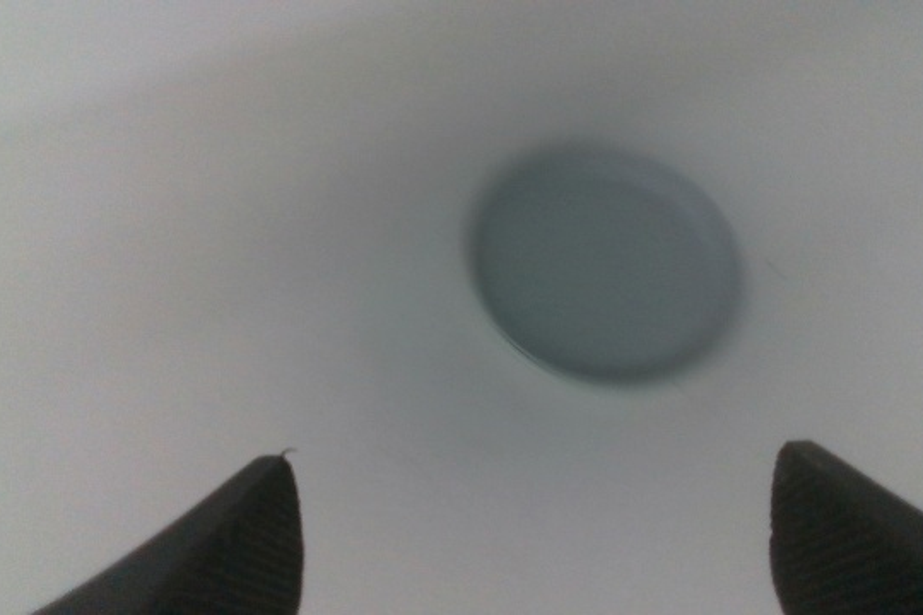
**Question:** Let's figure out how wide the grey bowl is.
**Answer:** 190 mm

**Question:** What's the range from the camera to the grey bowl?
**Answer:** 529 mm

